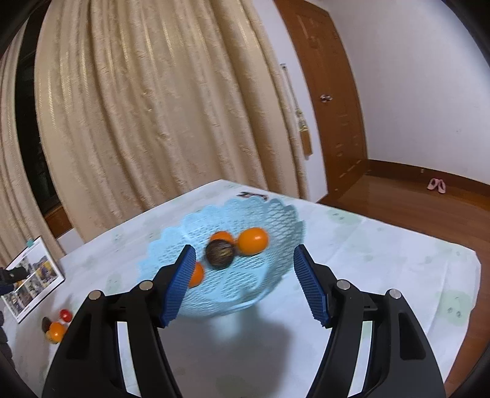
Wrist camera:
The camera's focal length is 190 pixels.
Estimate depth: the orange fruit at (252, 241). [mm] 239
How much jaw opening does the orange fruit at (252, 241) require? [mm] 42
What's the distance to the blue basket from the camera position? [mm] 205
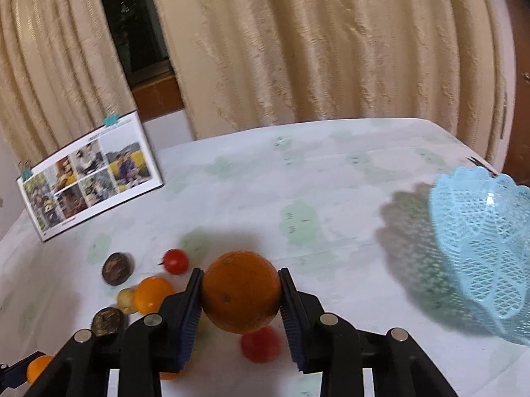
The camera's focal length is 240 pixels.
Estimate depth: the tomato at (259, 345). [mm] 141
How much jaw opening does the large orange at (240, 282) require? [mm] 34
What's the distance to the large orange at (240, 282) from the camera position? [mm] 98
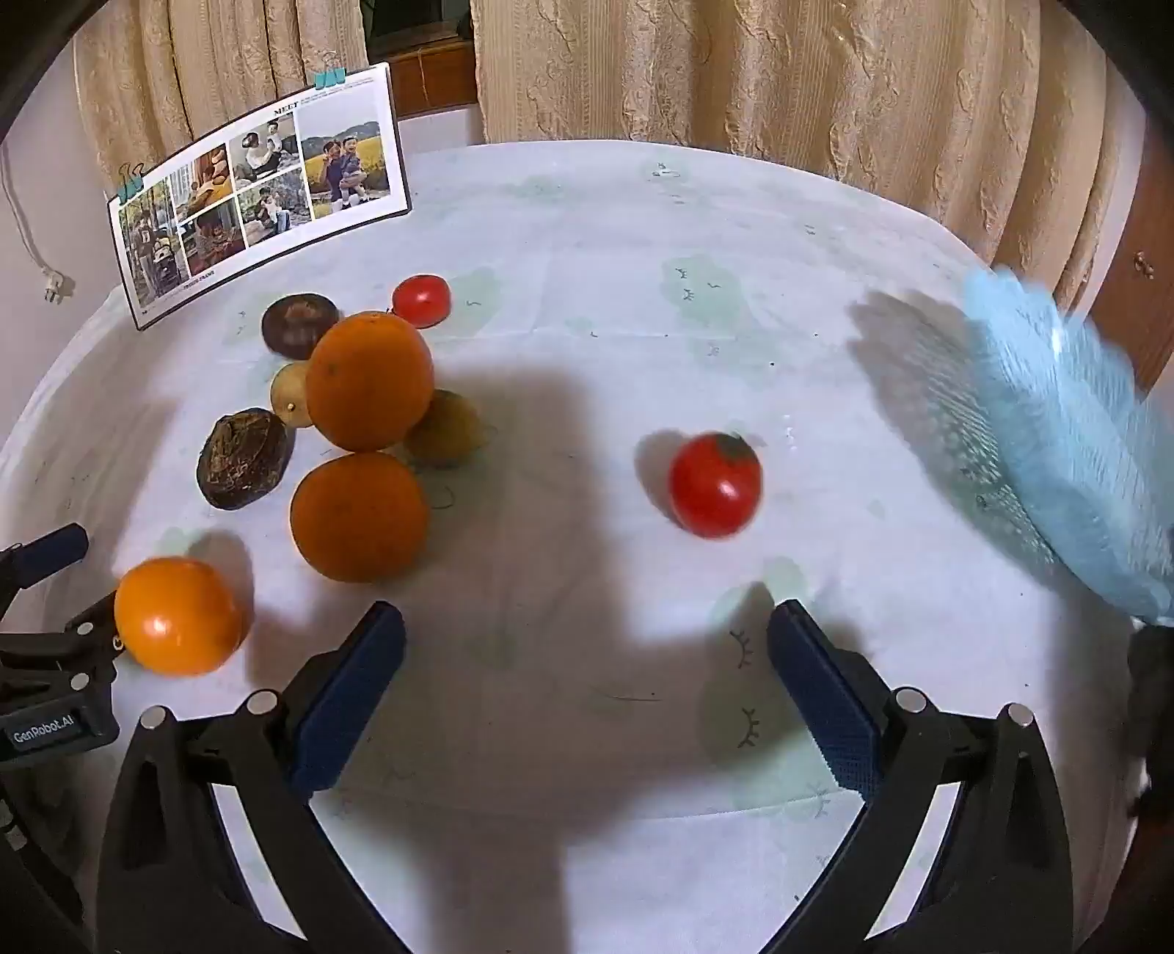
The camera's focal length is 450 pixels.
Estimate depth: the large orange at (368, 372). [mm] 101
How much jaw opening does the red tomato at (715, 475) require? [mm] 25
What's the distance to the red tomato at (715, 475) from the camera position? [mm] 111
